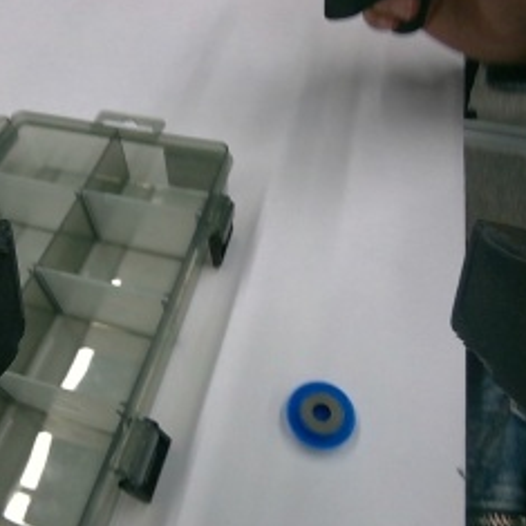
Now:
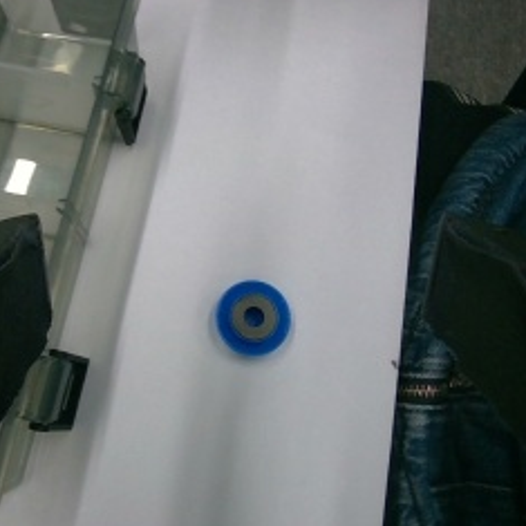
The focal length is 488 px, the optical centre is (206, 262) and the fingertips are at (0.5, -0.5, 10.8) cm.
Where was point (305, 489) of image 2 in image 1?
out of view
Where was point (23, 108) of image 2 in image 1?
[136, 235]
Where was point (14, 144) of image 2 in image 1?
[122, 267]
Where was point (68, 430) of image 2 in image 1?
[147, 503]
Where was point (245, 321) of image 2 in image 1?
[313, 416]
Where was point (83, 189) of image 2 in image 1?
[182, 291]
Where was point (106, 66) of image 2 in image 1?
[207, 202]
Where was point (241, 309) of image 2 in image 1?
[310, 405]
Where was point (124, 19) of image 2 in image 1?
[220, 175]
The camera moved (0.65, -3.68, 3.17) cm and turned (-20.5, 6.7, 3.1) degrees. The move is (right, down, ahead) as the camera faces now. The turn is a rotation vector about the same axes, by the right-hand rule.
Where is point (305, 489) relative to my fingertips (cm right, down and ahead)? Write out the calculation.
In image 1: out of view, so can't triangulate
Depth ≈ 18.1 cm
Right of the camera = (x - centre x) × depth / focal length = (305 - 206) × 18.1 / 488 = 3.7 cm
Down from the camera = (y - centre y) × depth / focal length = (489 - 262) × 18.1 / 488 = 8.4 cm
From the fingertips = (right, down, depth) - fingertips = (3.7, 8.4, 18.1) - (0.5, -0.5, 10.8) = (3.2, 8.9, 7.3) cm
Is that point where the fingertips would close? no
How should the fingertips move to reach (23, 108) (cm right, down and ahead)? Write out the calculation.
In image 1: (136, 235)
Lens distortion: small
Without the rotation = (136, 235) rotated by (20.5, -6.7, -3.1) degrees = (60, 51)
Shift in y = 51 - 108 = -57 px
Pixels from centre = 51 - 262 = -211 px
Depth = (focal length × move down - pixels from centre × move ahead) / shift = (488 × (-3.68) - (-211) × 3.17) / (-57) = (-1795.84 - (-668.87)) / (-57) = -1126.97 / (-57) = 19.8 cm
Right of the camera = (x - centre x) × depth / focal length = (23 - 206) × 19.8 / 488 = -7.4 cm
Down from the camera = (y - centre y) × depth / focal length = (108 - 262) × 19.8 / 488 = -6.2 cm
From the fingertips = (right, down, depth) - fingertips = (-7.4, -6.2, 19.8) - (0.5, -0.5, 10.8) = (-7.9, -5.7, 9.0) cm
Is that point where the fingertips would close? no
